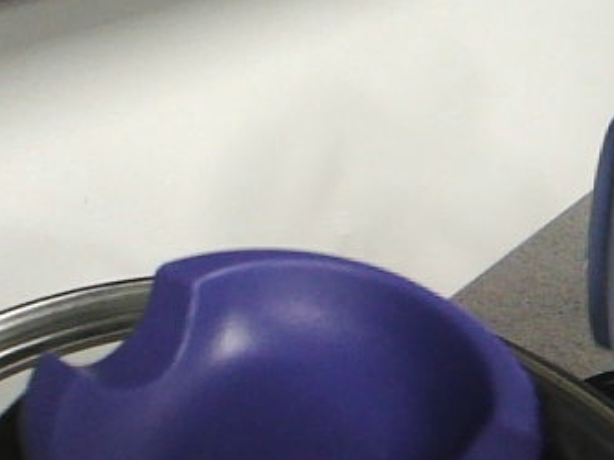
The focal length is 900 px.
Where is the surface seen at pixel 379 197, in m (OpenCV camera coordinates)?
(0.043, -0.019, 0.531)

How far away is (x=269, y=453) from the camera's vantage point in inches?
4.13

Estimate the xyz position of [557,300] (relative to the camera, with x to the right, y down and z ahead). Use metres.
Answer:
(0.168, 0.047, 0.616)

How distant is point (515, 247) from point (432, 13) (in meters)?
0.229

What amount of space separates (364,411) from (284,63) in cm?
34.2

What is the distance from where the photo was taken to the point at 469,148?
589 millimetres

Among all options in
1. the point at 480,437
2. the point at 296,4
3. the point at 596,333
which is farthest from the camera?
the point at 296,4

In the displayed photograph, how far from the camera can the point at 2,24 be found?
32.1 cm

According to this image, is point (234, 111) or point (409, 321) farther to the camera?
point (234, 111)

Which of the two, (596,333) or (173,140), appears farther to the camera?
(173,140)

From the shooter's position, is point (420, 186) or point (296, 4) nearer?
point (296, 4)

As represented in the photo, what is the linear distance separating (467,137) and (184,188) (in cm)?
23.7

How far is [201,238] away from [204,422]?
1.078 feet

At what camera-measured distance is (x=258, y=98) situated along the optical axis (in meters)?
0.430

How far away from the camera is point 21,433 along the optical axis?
9.9 centimetres

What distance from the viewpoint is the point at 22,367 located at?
176mm

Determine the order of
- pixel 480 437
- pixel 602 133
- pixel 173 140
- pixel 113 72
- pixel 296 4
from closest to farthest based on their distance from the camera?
pixel 480 437 → pixel 113 72 → pixel 173 140 → pixel 296 4 → pixel 602 133

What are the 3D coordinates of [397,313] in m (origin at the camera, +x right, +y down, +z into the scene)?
(0.012, 0.011, 0.118)

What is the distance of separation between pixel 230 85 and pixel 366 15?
9.9cm

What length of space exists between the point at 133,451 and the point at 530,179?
1.968 feet

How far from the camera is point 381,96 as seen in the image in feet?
1.646

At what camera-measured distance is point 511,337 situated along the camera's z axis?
0.582m

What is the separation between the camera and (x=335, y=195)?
0.499 metres
